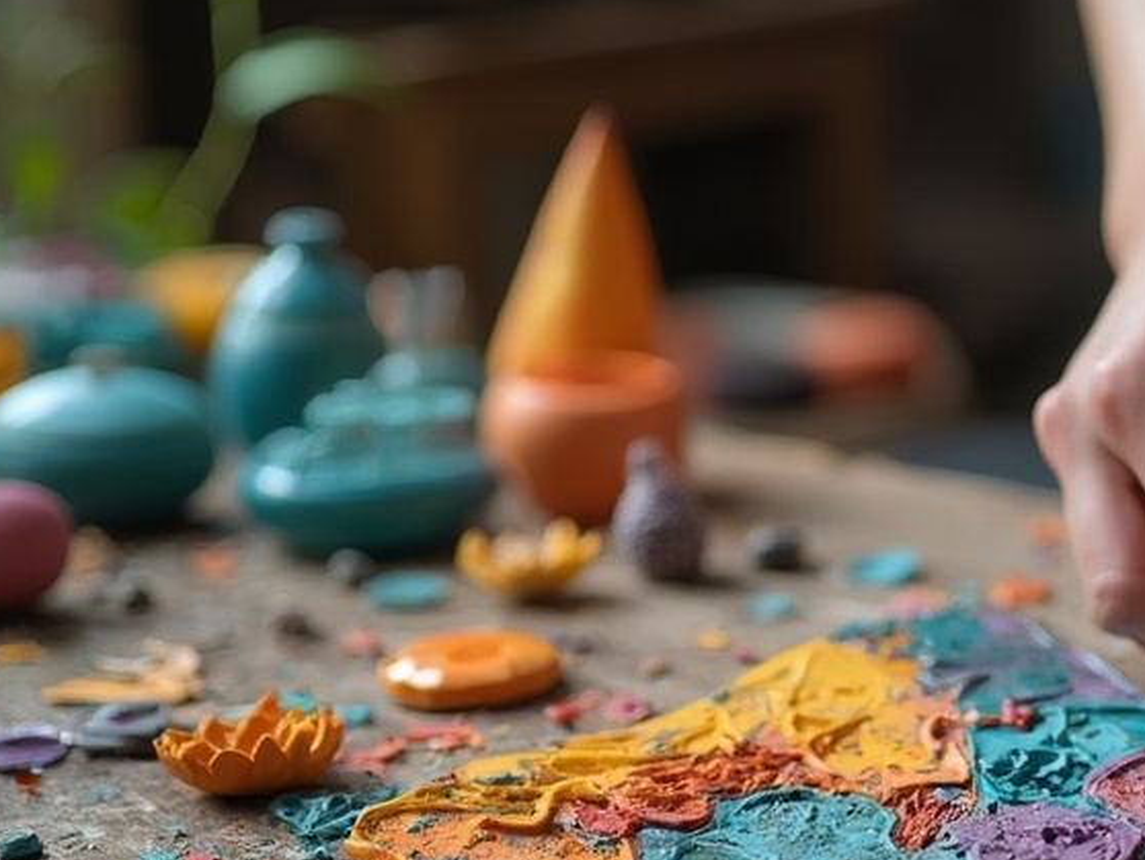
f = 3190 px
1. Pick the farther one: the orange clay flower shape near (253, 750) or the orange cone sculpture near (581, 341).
the orange cone sculpture
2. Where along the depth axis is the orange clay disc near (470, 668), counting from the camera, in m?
0.920 m
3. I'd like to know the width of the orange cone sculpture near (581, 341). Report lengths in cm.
6.4 cm
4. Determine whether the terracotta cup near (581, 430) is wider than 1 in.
yes
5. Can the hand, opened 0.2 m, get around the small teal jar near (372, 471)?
yes
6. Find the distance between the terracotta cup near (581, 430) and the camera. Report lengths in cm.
106.8 cm
